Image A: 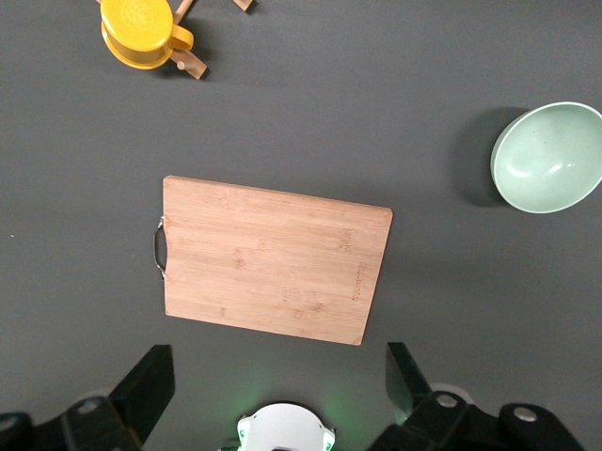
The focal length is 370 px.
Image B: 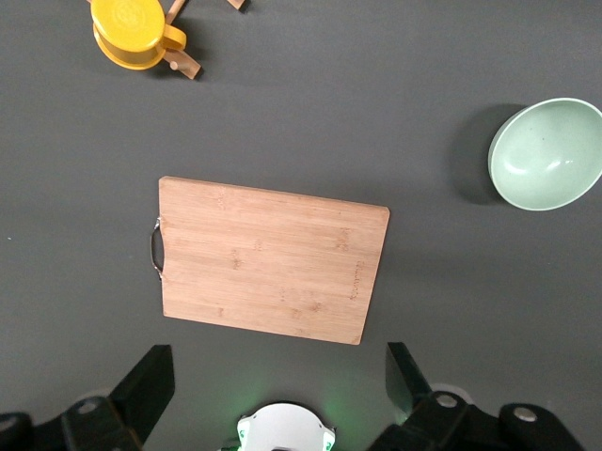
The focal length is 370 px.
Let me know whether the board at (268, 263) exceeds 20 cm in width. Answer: yes
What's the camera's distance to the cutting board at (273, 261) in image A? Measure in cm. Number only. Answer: 55.6
